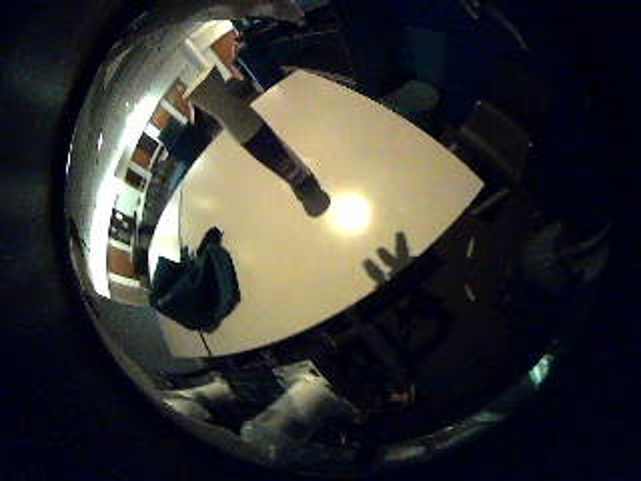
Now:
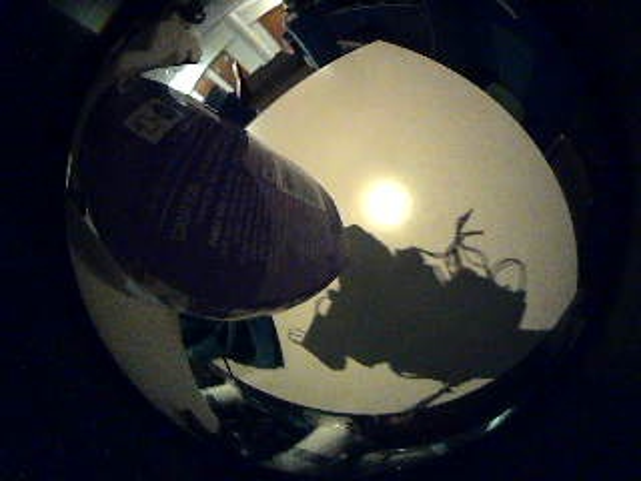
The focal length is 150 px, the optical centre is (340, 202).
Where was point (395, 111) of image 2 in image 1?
[295, 116]
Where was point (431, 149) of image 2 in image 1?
[310, 130]
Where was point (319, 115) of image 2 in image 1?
hidden
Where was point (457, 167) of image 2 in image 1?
[322, 134]
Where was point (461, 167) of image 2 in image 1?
[324, 133]
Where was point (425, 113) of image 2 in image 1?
[310, 113]
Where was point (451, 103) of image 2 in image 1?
[327, 102]
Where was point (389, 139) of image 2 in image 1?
[290, 132]
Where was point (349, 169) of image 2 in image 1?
hidden
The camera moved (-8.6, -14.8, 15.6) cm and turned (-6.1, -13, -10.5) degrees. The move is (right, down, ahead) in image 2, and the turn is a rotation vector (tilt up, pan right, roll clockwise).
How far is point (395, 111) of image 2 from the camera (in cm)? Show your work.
In image 1: (295, 116)
Lens distortion: too large to triangulate
Depth by eye ≈ 22.2 cm
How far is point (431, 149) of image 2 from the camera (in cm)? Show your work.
In image 1: (310, 130)
Lens distortion: too large to triangulate
Depth by eye ≈ 18.0 cm
